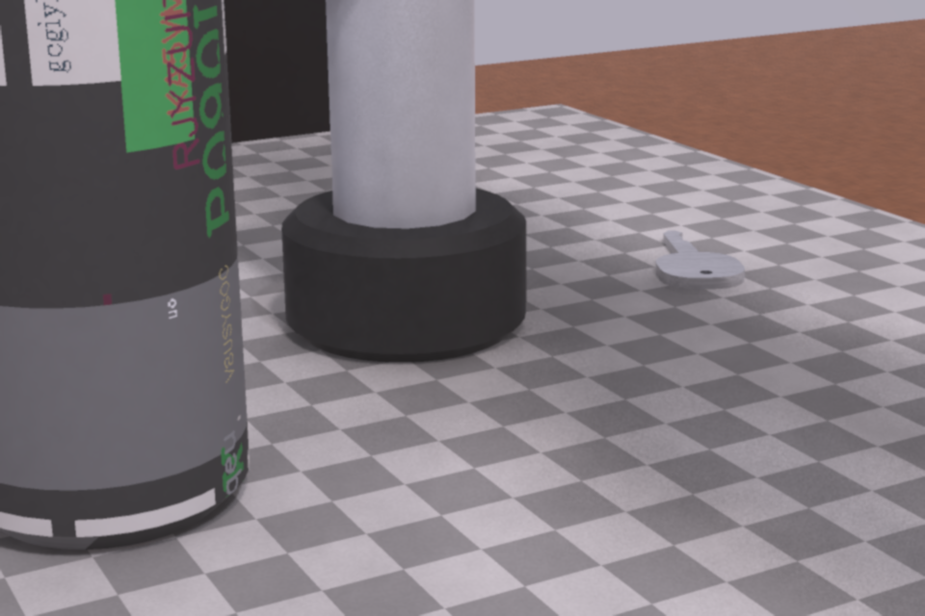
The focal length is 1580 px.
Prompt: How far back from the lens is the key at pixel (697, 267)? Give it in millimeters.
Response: 497 millimetres

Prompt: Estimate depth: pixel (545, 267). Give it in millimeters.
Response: 511 millimetres

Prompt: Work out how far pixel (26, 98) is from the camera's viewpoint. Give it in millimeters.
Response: 291 millimetres

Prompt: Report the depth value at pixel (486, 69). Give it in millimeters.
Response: 5424 millimetres

